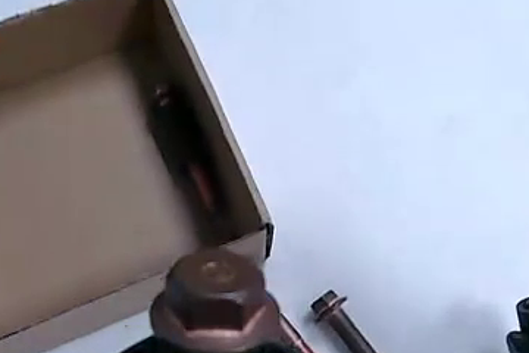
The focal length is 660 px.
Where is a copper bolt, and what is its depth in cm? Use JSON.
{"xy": [328, 306], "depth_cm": 33.1}
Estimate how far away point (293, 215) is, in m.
0.362
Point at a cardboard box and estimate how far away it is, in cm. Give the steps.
Pixel: (52, 214)
Endpoints: (4, 23), (125, 315)
Apparent span = √((125 - 4)² + (315 - 23)²) = 316 px
Physical span ≈ 16.2 cm
Distance from the camera = focal length × physical span / apparent span = 660 × 16.2 / 316 = 33.8 cm
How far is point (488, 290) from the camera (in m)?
0.349
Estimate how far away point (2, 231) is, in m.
0.357
